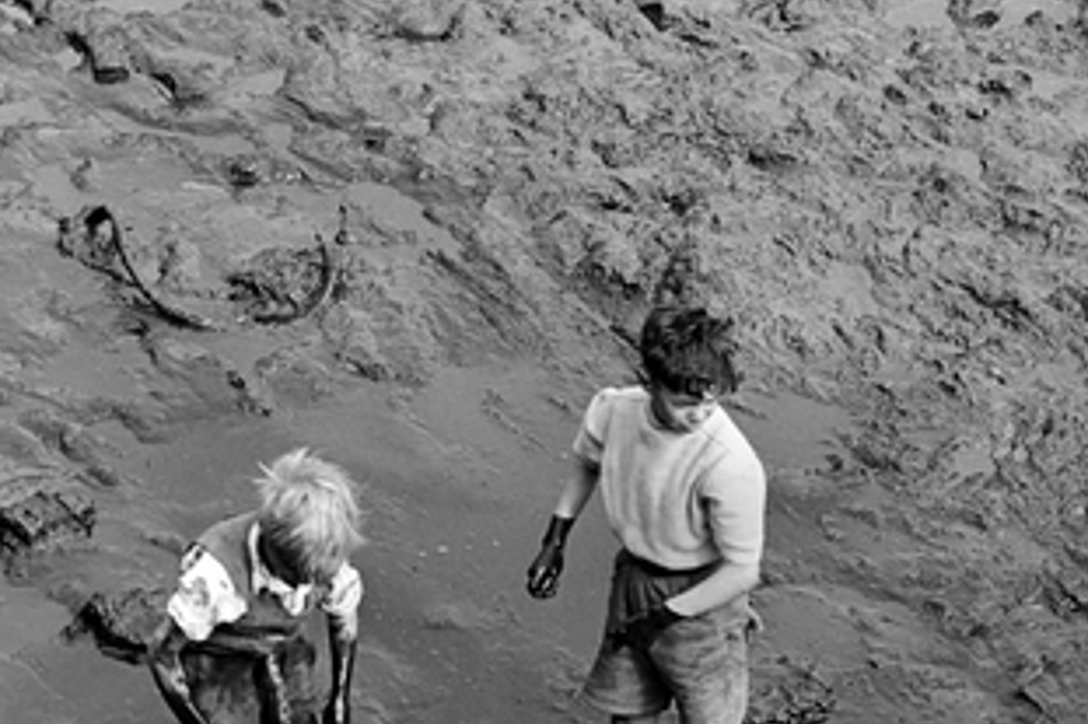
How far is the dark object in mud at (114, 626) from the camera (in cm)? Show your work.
Opposite edges: (73, 617), (165, 617)
Actual span ≈ 27.6 cm
Span in pixels = 165 - 73 = 92 px
Focal length ≈ 2750 px
Distance = focal length · actual span / span in pixels = 2750 · 27.6 / 92 = 825.0 cm
